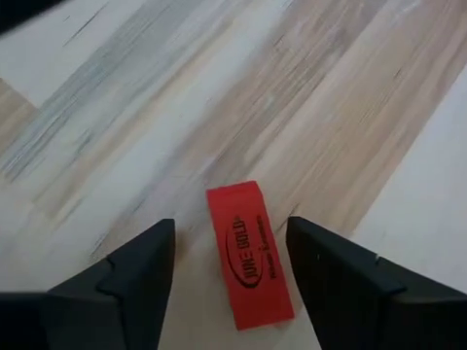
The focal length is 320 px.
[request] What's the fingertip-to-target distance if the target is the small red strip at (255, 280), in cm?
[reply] 1.8
